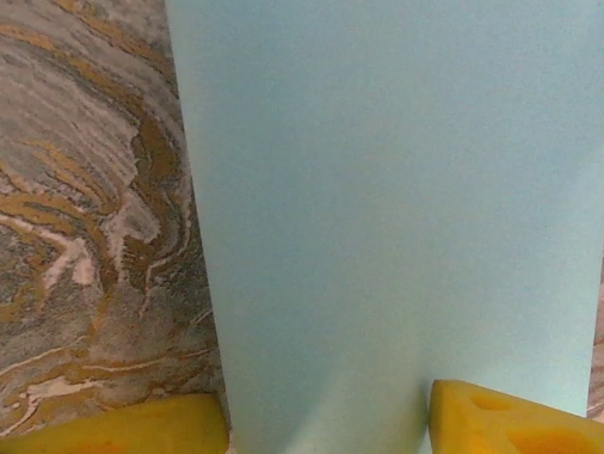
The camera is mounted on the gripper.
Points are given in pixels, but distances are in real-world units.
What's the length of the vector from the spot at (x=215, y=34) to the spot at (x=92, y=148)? 2.6 cm
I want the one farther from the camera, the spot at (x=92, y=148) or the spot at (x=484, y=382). The spot at (x=484, y=382)
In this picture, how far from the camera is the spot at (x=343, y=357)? 9.2 cm
